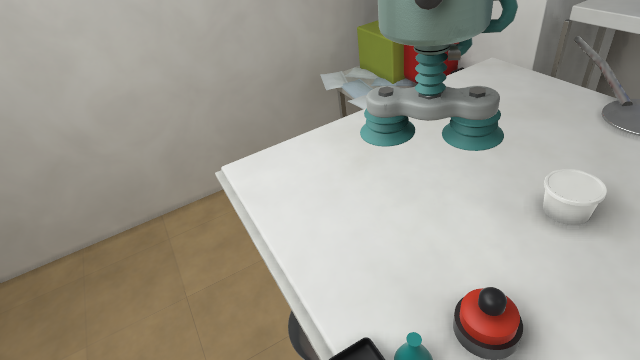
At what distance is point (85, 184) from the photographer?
202.7cm

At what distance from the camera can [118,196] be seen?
2146 mm

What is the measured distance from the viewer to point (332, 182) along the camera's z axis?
3.197ft

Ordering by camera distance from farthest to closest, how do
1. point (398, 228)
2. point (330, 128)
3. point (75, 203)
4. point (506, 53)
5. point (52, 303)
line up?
point (75, 203) > point (52, 303) > point (506, 53) > point (330, 128) > point (398, 228)

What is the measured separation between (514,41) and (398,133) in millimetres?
1559

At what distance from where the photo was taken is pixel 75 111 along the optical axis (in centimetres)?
183.4

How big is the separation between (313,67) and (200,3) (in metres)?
0.732

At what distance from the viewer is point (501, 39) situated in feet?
5.107

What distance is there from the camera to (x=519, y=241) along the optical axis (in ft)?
2.469

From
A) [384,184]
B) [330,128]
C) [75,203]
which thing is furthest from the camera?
[75,203]

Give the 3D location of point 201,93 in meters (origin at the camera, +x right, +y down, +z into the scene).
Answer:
(-0.639, -0.467, 2.080)

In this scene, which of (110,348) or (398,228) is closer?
(398,228)

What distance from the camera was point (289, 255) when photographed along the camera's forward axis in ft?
2.644

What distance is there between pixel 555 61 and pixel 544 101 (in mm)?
454

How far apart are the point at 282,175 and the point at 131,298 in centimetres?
131.3

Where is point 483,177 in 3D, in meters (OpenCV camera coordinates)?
(0.386, -0.006, 0.911)

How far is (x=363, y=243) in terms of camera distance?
803mm

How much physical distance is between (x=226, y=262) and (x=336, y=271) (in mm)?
1336

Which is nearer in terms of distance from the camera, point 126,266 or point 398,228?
point 398,228

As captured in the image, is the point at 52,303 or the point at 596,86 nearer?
the point at 596,86

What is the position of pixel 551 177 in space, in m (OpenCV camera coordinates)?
(0.469, -0.005, 0.781)

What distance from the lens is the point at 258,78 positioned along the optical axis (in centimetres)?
219.3

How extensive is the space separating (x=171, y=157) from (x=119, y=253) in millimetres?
598
